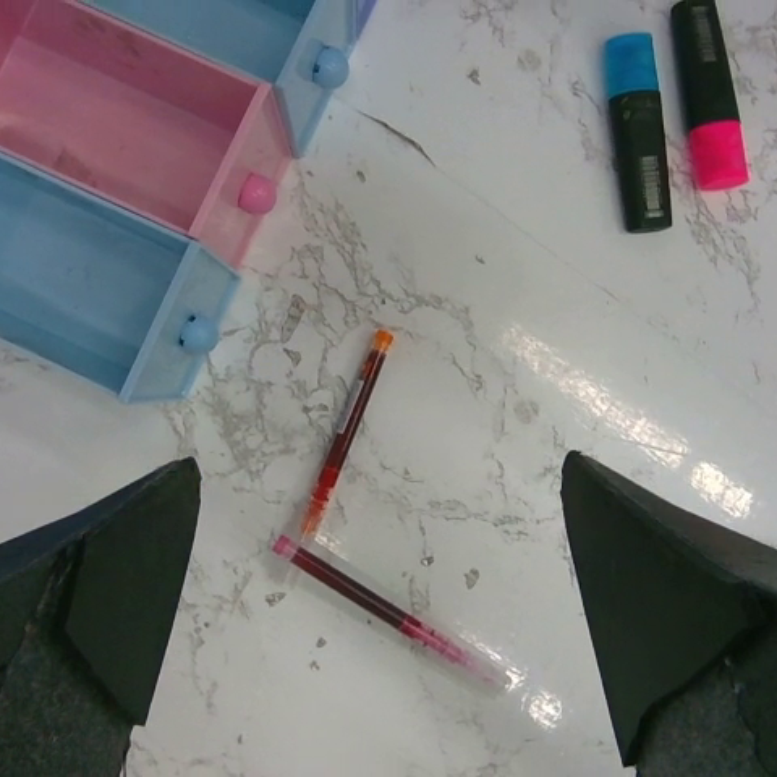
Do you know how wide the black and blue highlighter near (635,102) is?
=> Approximately 0.025 m.
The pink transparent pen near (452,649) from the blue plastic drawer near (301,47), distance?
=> Approximately 0.297 m.
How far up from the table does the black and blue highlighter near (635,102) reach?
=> Approximately 0.017 m.
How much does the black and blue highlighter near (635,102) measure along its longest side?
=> Approximately 0.107 m.
